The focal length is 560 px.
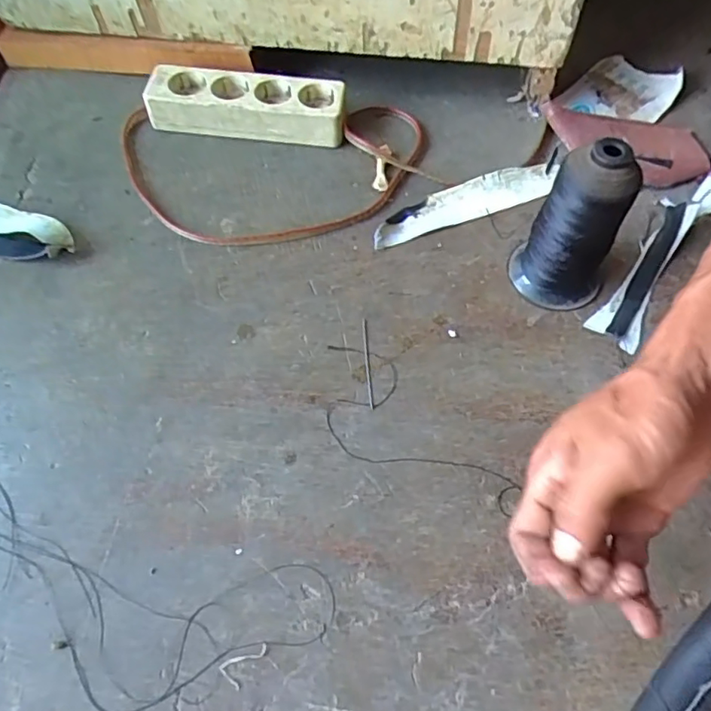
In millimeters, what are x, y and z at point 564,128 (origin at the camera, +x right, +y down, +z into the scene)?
(213, -232, 576)

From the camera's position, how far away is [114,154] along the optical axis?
1.801ft

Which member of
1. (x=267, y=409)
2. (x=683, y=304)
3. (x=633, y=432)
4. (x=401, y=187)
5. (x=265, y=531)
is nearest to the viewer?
(x=633, y=432)

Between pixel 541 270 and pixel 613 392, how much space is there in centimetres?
20.0

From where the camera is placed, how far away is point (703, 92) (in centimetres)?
63.8

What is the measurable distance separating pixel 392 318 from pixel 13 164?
0.406 meters

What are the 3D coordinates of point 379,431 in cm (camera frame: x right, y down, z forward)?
(1.8, 5.9, 43.0)

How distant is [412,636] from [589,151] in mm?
354

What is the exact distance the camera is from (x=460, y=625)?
367mm

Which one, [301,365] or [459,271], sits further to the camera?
[459,271]

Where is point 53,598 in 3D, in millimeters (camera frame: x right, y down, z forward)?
(-201, 161, 368)

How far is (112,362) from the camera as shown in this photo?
0.452 m

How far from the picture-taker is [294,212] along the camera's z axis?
53.2 cm

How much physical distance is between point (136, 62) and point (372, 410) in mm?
470

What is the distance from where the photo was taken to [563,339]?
472 millimetres

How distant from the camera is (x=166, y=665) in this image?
0.353 metres

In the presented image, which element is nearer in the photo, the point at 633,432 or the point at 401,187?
the point at 633,432

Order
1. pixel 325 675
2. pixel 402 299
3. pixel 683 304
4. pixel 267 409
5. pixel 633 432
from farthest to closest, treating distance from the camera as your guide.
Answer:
1. pixel 402 299
2. pixel 267 409
3. pixel 325 675
4. pixel 683 304
5. pixel 633 432

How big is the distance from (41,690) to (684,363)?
1.381 ft

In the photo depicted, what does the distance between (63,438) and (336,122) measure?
0.376m

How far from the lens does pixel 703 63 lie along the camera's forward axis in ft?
2.209

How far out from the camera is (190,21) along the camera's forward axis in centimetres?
55.8

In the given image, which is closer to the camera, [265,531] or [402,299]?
[265,531]
